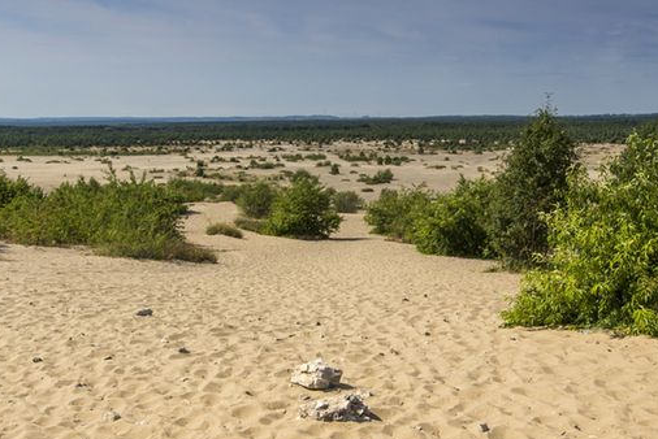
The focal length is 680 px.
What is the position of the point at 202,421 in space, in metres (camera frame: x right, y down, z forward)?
(-0.98, 1.57, 5.11)

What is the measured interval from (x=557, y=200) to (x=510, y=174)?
4.35 ft

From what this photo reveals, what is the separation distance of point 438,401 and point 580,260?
11.8 feet

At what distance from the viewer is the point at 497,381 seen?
619 cm

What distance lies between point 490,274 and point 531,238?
1201 mm

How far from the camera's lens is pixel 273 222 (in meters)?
23.8

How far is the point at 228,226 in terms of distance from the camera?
23.9 meters

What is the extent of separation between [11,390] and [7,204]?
15367 millimetres

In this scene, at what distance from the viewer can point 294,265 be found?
16678mm

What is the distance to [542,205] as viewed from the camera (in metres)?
15.3

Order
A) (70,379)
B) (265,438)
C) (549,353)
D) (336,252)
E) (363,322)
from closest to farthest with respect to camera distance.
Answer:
(265,438), (70,379), (549,353), (363,322), (336,252)

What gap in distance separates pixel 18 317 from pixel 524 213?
1109 cm

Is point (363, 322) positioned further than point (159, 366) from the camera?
Yes

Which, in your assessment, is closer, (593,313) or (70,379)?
(70,379)

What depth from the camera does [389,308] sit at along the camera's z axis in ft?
32.9

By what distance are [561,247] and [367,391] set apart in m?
4.15

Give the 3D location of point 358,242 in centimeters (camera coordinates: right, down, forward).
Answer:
(95, 82, 2312)

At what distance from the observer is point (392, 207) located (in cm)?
2421

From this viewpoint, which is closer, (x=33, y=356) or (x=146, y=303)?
(x=33, y=356)

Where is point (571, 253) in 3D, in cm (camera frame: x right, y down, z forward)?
(297, 45, 866)

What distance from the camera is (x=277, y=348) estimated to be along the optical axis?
7336mm

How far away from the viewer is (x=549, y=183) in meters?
15.4

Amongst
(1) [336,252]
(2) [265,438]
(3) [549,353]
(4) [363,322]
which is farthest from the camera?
(1) [336,252]
